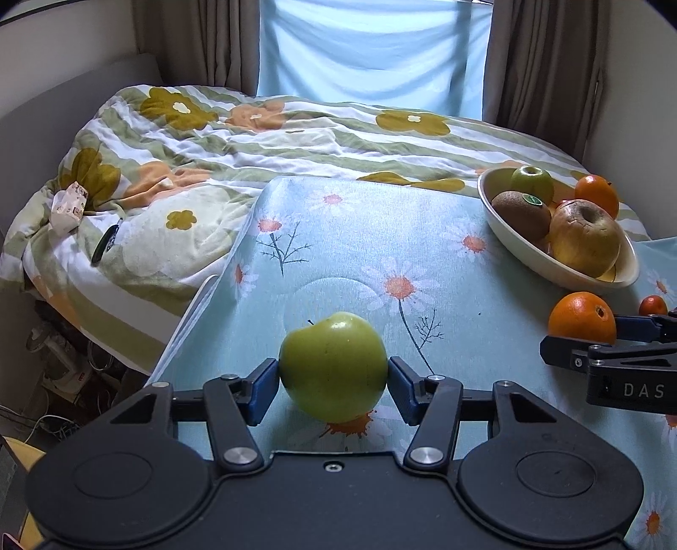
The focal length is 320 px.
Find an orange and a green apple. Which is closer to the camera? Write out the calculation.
Orange: pixel (584, 316), depth ≈ 15.8 cm
Green apple: pixel (332, 361), depth ≈ 12.9 cm
Depths: 12.9 < 15.8
Answer: green apple
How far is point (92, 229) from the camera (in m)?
0.601
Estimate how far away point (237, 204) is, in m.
0.639
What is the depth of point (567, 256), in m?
0.206
